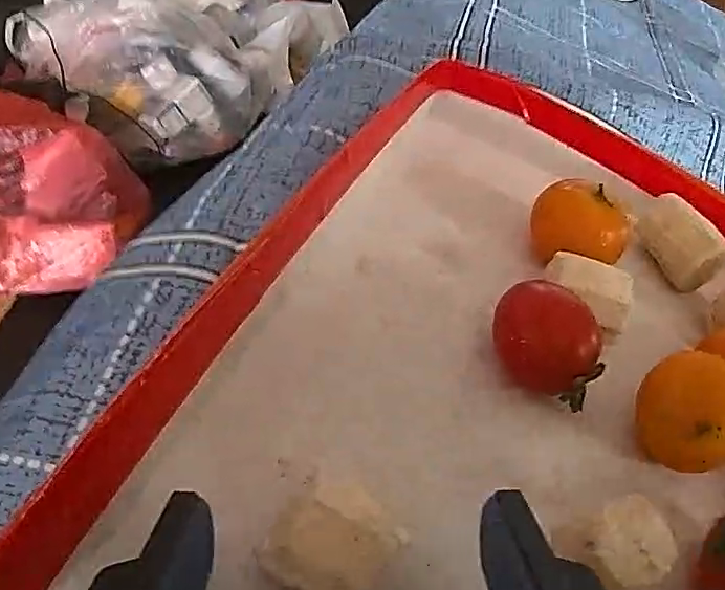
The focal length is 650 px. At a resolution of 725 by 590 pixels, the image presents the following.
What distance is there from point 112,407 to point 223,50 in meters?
0.721

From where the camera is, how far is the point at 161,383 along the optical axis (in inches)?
5.09

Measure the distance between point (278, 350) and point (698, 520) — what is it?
0.131 m

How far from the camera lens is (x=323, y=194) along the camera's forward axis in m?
0.187

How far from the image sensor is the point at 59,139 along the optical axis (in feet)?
1.752

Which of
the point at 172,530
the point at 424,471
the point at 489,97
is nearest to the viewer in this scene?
the point at 172,530

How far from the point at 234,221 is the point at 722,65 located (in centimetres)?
44.8

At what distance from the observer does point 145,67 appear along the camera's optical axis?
0.674 metres

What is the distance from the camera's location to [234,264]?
0.150m

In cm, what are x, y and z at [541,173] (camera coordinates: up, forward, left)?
(5.1, 25.6, -7.3)

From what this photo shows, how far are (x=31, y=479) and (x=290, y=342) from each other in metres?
0.076

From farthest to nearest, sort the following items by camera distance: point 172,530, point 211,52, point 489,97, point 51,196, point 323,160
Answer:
point 211,52
point 51,196
point 489,97
point 323,160
point 172,530

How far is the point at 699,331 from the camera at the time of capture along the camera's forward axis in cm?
22.0

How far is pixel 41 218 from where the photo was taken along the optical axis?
53.8 cm

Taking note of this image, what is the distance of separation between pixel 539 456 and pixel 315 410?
2.42 inches

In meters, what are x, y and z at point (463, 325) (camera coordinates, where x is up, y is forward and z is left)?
(-0.009, 0.191, -0.030)

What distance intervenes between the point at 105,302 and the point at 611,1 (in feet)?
1.710

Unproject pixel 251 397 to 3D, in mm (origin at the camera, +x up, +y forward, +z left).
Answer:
(-25, 153, 27)

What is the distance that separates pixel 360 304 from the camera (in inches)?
7.30

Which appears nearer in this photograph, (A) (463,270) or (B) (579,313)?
(B) (579,313)

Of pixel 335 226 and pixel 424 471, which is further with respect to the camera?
pixel 335 226

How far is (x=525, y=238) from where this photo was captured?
0.228 m

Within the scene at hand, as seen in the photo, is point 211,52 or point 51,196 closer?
point 51,196
